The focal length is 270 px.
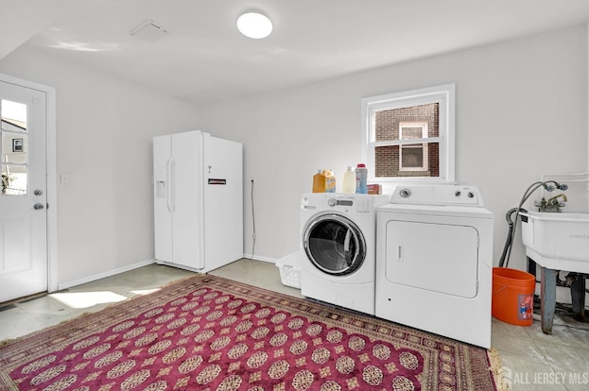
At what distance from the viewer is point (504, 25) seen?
2092 millimetres

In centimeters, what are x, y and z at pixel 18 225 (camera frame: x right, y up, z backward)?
(-248, -27, -240)

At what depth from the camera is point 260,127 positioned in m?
3.66

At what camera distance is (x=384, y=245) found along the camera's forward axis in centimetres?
199

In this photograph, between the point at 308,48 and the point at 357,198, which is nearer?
the point at 357,198

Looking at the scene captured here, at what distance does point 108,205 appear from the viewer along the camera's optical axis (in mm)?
3085

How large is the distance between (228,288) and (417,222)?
6.16ft

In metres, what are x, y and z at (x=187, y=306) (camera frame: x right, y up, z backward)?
(-0.91, -0.95, -2.28)

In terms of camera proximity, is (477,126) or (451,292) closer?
(451,292)

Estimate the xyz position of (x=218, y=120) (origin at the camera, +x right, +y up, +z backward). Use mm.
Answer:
(-1138, 1133, -4009)

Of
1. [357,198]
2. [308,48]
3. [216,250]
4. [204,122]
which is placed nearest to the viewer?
[357,198]

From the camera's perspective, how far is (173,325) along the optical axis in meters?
1.98

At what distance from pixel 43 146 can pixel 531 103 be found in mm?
4430

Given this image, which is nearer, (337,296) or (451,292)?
(451,292)

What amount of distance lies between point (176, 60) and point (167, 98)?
1.17 m

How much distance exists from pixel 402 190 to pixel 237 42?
1.99 metres

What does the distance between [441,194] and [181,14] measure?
99.2 inches

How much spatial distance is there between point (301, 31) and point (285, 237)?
2301 millimetres

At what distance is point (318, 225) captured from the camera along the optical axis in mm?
2283

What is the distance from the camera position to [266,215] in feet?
11.9

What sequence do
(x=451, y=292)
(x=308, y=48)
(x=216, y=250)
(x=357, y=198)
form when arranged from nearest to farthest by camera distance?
1. (x=451, y=292)
2. (x=357, y=198)
3. (x=308, y=48)
4. (x=216, y=250)

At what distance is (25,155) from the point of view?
243cm

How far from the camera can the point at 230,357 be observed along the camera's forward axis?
5.29 ft
